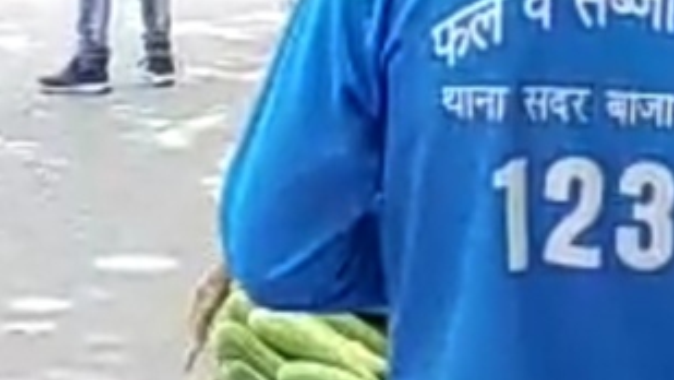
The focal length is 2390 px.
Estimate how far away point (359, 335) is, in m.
2.995
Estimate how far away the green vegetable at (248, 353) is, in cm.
292.4
